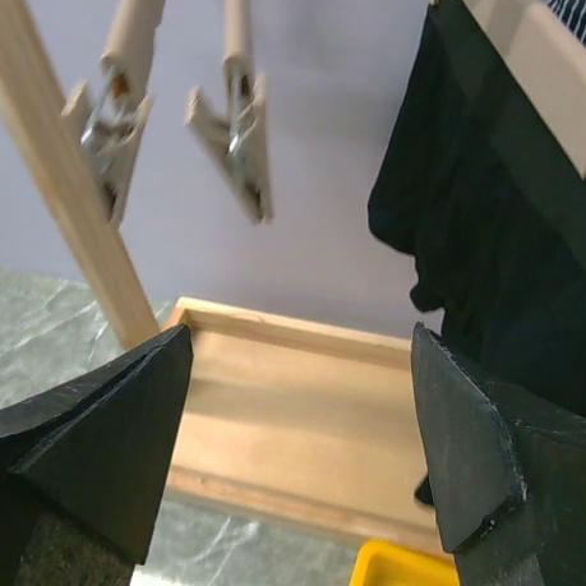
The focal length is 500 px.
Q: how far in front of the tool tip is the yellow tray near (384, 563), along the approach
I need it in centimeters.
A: ~1.2cm
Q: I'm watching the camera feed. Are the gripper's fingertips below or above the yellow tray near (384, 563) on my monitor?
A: above
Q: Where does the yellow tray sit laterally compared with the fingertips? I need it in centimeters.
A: 7.0cm to the right
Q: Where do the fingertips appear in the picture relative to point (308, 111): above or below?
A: below
